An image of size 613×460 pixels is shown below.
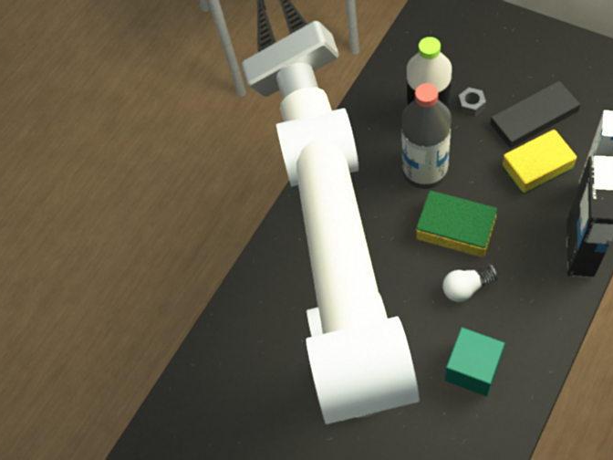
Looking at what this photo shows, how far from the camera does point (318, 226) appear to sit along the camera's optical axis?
0.89 m

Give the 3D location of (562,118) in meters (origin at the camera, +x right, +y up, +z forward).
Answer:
(0.405, 0.177, 1.282)

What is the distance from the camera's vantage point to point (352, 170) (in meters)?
1.04

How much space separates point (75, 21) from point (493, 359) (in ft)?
7.10

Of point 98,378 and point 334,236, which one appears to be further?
point 98,378

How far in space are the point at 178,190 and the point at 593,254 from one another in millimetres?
1528

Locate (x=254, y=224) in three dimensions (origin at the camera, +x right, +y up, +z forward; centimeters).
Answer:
(-14.8, 1.4, 232.9)

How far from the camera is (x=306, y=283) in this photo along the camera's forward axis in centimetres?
121.1

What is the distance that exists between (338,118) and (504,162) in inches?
13.68

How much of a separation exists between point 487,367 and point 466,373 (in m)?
0.03

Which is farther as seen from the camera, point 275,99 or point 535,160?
point 275,99

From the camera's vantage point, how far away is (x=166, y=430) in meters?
1.13

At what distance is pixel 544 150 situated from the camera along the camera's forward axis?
1227mm

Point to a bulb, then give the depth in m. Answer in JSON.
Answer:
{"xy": [467, 282], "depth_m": 1.137}

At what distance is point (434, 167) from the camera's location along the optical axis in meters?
1.21

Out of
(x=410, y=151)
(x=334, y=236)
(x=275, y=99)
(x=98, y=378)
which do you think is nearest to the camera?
(x=334, y=236)

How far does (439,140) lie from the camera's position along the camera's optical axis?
45.22 inches

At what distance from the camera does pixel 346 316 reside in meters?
0.78

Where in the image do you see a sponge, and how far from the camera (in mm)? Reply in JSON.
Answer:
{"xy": [456, 224], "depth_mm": 1187}
